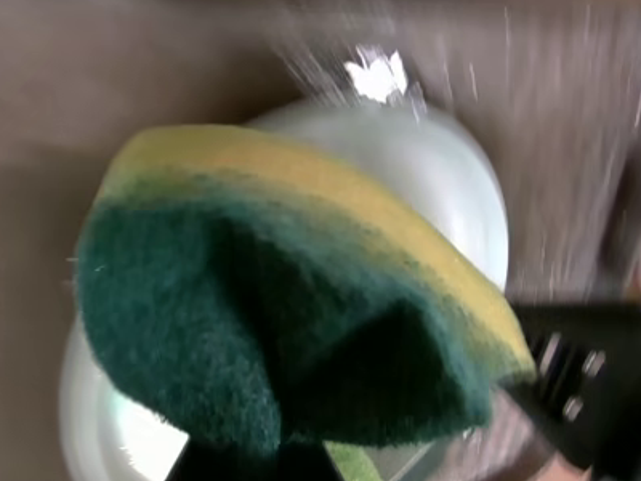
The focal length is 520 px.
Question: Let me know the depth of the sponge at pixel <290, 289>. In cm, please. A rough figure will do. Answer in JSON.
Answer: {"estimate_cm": 8}

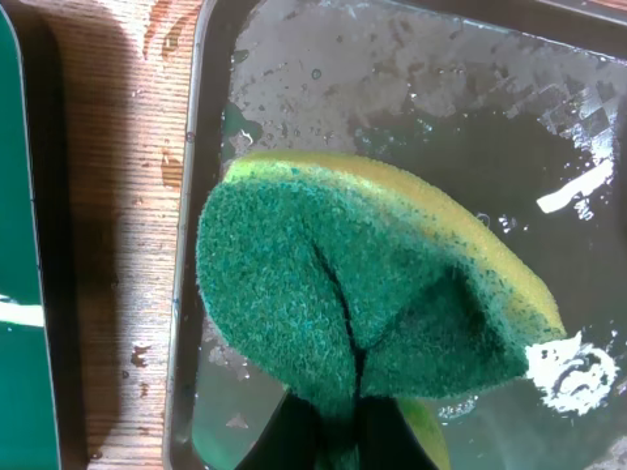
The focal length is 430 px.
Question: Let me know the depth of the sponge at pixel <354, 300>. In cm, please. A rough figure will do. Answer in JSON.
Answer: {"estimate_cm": 8}

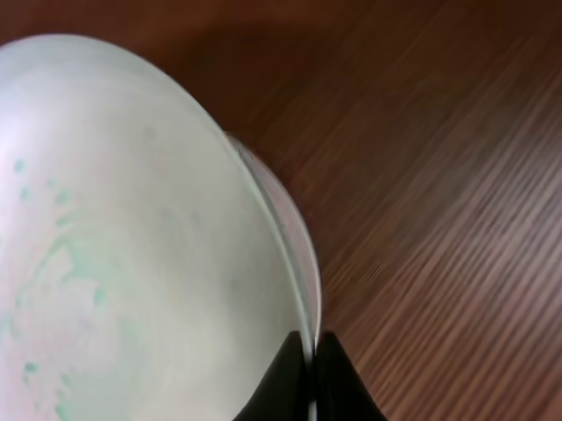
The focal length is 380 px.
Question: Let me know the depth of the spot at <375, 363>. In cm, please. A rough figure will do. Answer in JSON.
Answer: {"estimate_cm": 19}

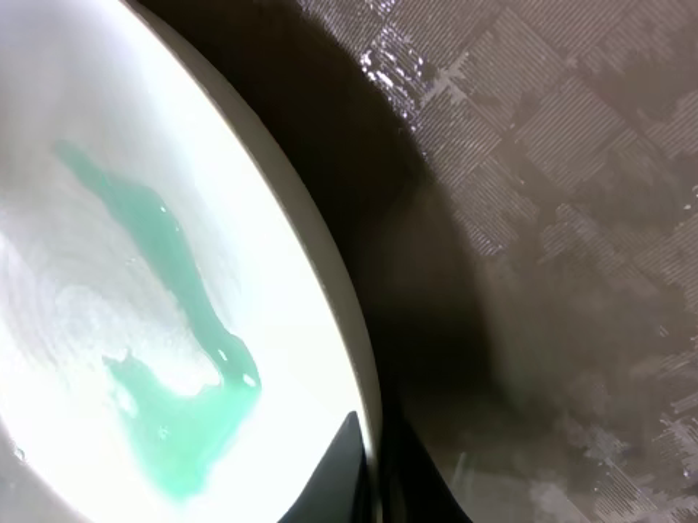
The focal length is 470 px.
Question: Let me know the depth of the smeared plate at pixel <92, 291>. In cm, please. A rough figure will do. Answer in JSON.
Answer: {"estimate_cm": 13}

